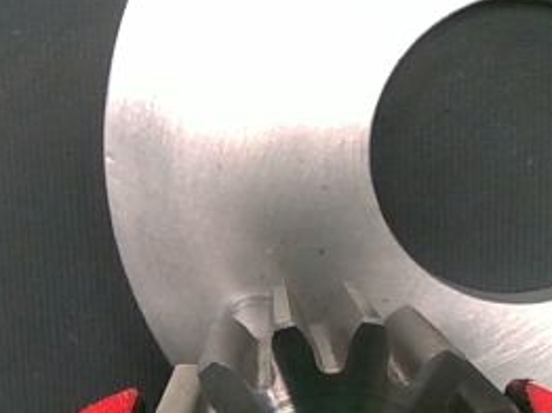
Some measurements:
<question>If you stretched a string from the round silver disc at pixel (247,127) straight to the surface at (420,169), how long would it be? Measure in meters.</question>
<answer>0.031m</answer>
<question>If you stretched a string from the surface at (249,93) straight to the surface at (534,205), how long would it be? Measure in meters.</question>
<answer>0.052m</answer>
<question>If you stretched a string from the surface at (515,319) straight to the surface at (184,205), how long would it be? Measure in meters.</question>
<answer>0.058m</answer>
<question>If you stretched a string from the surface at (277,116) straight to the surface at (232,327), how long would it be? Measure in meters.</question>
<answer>0.045m</answer>
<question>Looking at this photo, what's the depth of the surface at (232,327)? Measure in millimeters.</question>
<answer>97mm</answer>
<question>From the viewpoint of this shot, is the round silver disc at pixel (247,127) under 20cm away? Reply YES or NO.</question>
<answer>YES</answer>
